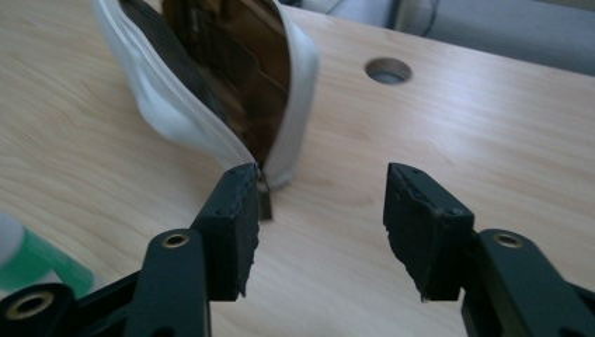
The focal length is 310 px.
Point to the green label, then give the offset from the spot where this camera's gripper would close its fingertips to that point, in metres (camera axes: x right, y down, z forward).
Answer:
[42,270], offset (-0.124, 0.040, 0.025)

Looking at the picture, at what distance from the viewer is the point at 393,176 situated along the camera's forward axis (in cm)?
9.3

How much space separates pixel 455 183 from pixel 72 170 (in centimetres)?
29.9

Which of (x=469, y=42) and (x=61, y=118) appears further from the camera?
(x=469, y=42)

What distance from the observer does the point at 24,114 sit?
0.921ft

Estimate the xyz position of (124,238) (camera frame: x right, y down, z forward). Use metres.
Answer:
(-0.116, 0.047, 0.204)

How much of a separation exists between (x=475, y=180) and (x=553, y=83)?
6.70 inches

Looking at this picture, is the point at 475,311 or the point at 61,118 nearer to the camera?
the point at 475,311

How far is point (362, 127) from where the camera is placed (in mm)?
268

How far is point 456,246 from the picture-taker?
7.1 centimetres

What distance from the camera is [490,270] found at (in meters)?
0.061

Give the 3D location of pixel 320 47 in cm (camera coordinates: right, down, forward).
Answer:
(2.7, -13.9, 35.0)

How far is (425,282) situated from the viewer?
0.076 meters

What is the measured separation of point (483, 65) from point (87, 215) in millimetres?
394

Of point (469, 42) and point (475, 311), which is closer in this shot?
point (475, 311)

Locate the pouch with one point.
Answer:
[211,90]

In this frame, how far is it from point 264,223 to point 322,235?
40 mm

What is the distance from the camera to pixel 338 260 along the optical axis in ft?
0.636

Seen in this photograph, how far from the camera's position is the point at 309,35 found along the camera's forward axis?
0.366 meters
